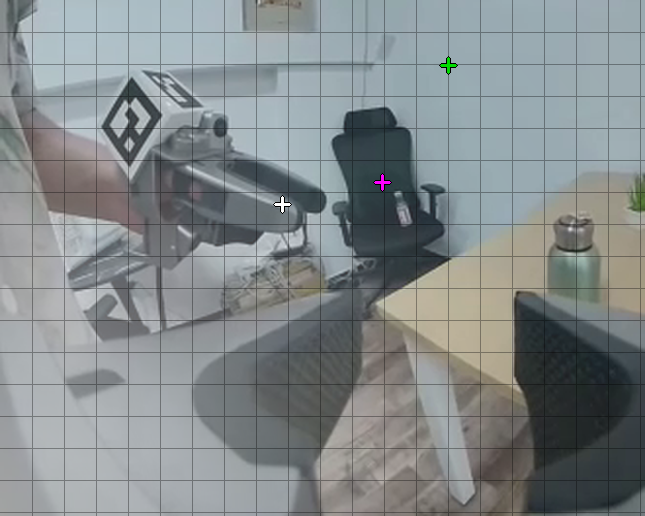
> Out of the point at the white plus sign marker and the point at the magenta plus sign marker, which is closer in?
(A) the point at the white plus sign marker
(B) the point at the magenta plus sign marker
A
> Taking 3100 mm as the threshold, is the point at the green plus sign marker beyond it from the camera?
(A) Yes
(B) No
B
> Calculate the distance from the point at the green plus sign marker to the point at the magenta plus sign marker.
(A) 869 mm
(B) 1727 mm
A
